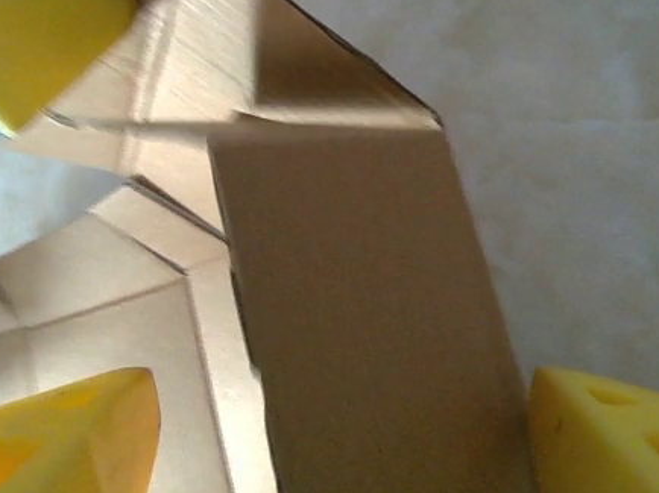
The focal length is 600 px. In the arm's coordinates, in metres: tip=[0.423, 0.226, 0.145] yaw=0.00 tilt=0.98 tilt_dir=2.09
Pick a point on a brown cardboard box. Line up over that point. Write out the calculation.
Brown cardboard box: at (307, 163)
Going straight down, the gripper lands at: (583, 394)
Error right in the picture ≈ 0.006 m, after correcting for the viewing angle (in raw pixels, the point is left of the landing spot)
Error up in the picture ≈ 0.033 m
Picture right, in the arm's axes = (cos(yaw), sin(yaw)) = (cos(0.00), sin(0.00)) = (1.000, 0.000)
Picture up, in the arm's axes = (-sin(yaw), cos(yaw)) = (0.000, 1.000)
Move = error right * picture right + error up * picture up = 0.006 * (1.000, 0.000) + 0.033 * (0.000, 1.000) = (0.006, 0.033) m
New position = tip + move = (0.423, 0.226) + (0.006, 0.033) = (0.429, 0.259) m
Distance to move = sqrt(0.006^2 + 0.033^2) = 0.034 m
Lined up before moving (within 0.02 m)? 0.034 >= 0.02, so no
